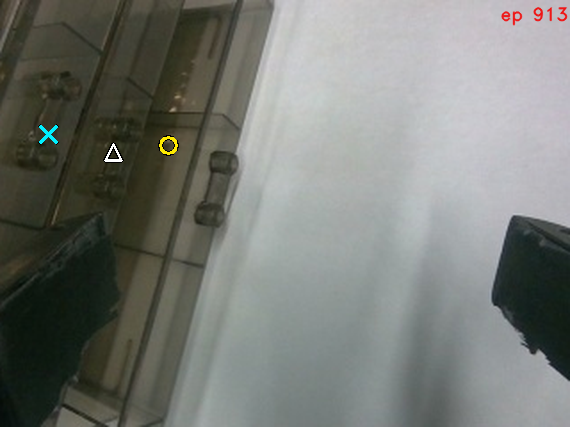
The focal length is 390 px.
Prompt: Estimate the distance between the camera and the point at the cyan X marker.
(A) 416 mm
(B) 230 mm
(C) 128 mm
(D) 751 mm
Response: (C) 128 mm

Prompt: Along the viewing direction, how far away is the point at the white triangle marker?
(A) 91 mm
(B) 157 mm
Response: (B) 157 mm

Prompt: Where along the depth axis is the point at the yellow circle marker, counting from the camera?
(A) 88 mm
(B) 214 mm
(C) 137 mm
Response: (B) 214 mm

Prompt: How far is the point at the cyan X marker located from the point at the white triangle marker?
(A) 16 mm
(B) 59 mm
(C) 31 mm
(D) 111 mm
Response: (C) 31 mm

